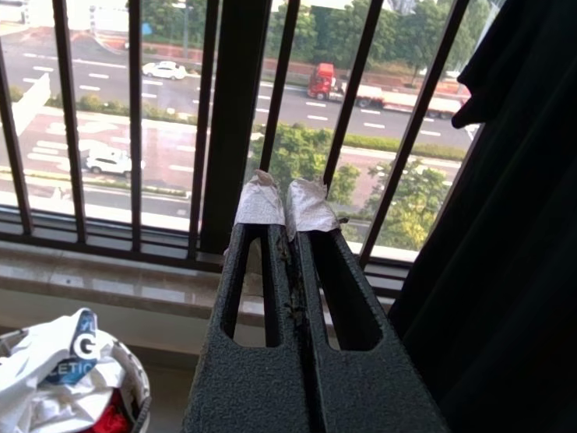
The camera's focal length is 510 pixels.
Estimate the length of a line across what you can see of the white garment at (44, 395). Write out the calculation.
Actual size ≈ 17.5 cm
Opposite edges: (6, 357), (80, 431)
Size in pixels = √((80 − 6)² + (431 − 357)²) = 105 px
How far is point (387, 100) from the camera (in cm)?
94.9
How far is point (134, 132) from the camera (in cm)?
104.3
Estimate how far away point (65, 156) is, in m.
1.10
